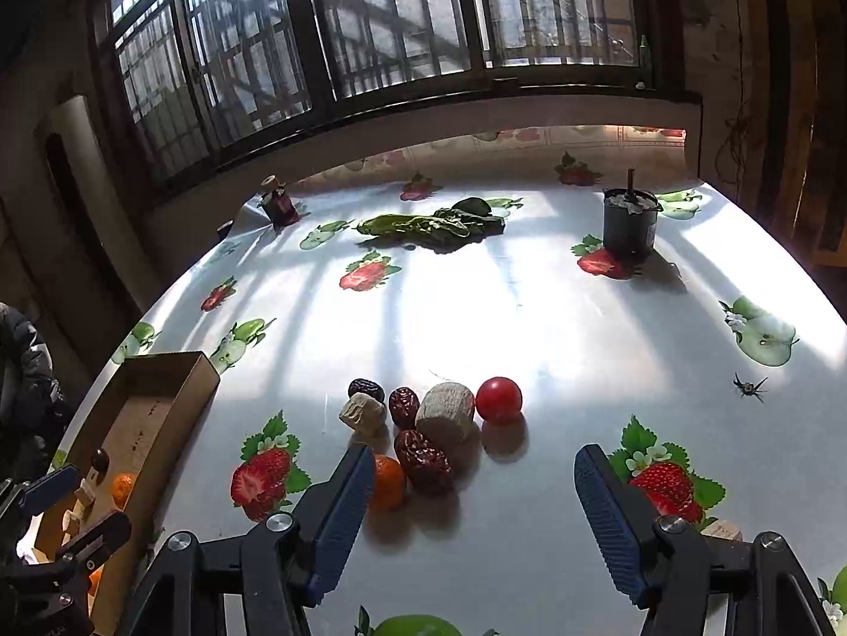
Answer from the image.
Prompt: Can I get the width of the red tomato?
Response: Something like 2.9cm.

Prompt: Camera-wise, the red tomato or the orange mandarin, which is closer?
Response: It looks like the orange mandarin is nearer.

